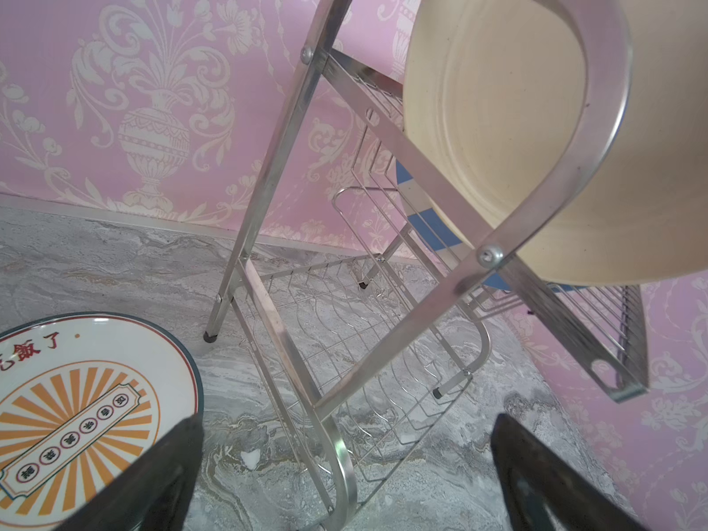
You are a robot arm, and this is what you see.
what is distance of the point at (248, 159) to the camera 458mm or so.
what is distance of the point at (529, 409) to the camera 646mm or so.
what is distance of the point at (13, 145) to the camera 343mm or so.
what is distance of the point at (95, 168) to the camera 391mm or so.
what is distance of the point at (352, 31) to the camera 378mm or so.
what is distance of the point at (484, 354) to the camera 456mm or so.
